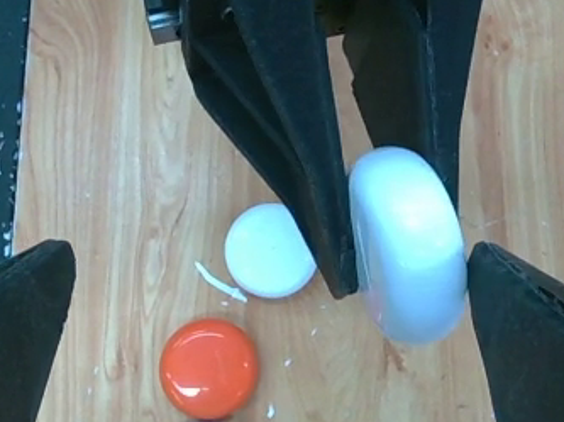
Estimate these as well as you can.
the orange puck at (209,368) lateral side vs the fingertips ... left
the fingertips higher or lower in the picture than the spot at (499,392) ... higher
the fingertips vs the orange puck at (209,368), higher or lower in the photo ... higher
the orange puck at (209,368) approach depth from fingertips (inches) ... 2.2
